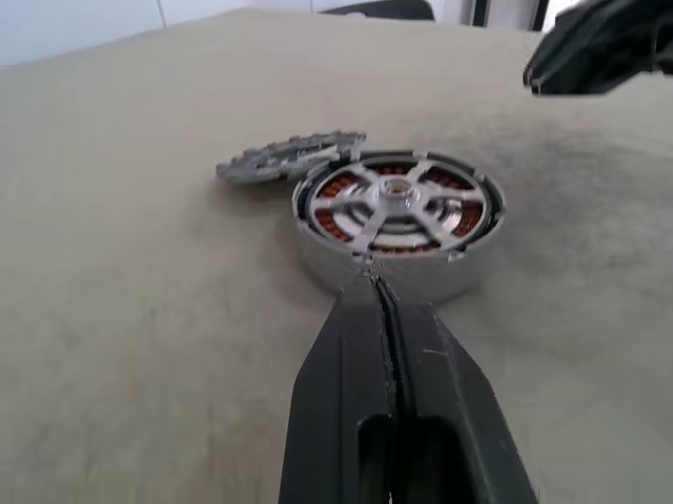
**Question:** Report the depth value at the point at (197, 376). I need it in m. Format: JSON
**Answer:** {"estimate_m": 0.148}

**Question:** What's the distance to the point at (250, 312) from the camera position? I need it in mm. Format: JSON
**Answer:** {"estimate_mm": 174}

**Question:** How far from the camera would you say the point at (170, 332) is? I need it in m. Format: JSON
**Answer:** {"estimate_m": 0.165}

